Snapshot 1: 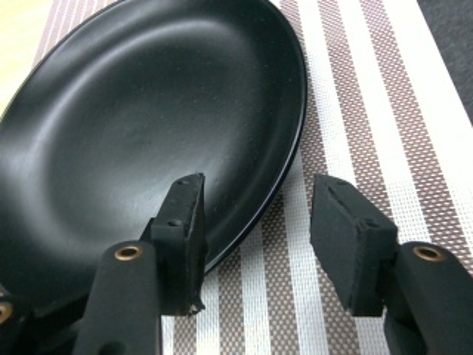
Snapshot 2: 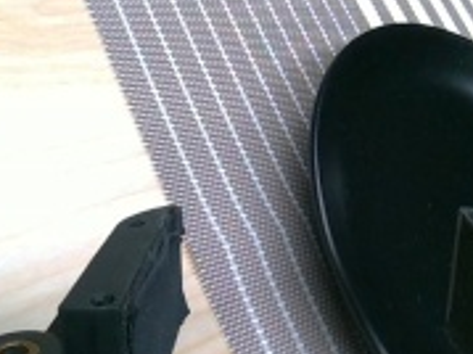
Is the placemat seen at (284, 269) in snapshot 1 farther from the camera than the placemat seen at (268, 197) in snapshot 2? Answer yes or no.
No.
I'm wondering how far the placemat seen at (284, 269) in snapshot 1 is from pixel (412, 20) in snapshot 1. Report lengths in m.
0.145 meters.
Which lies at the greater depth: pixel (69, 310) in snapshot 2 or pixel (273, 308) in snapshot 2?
Pixel (273, 308) in snapshot 2.
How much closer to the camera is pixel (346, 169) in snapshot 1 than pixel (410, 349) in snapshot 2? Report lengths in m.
0.050 meters.
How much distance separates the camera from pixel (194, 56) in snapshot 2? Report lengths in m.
0.234 meters.
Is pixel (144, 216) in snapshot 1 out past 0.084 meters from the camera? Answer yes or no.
Yes.
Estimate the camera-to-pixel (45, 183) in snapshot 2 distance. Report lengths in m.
0.180 meters.
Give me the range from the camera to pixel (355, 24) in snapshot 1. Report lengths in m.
0.181 meters.
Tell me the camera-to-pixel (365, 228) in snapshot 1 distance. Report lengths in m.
0.070 meters.
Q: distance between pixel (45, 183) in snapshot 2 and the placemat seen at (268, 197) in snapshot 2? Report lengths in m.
0.080 meters.
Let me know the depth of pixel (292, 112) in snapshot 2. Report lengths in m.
0.245 meters.
